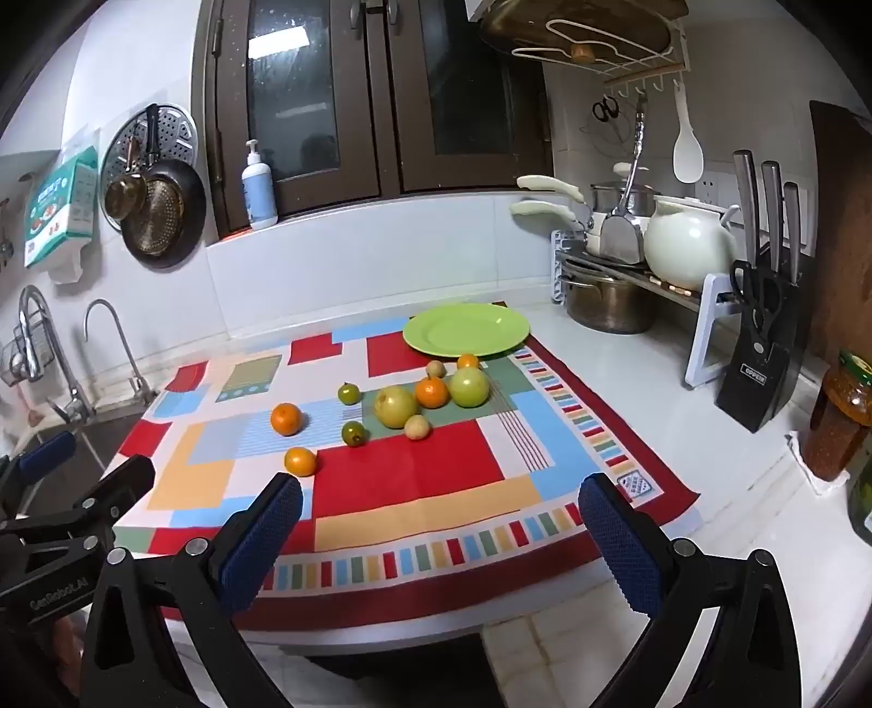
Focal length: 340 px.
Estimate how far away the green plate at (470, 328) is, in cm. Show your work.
Actual span ~ 22.0 cm
Opposite edges: (403, 332), (528, 327)
Apparent span = sqrt((528 - 403)**2 + (332 - 327)**2) = 125 px
Distance from the camera = focal length * actual span / apparent span = 340 * 22.0 / 125 = 59.8 cm
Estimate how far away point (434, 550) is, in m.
0.246
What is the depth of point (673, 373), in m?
0.433
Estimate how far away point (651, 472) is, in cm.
28.3
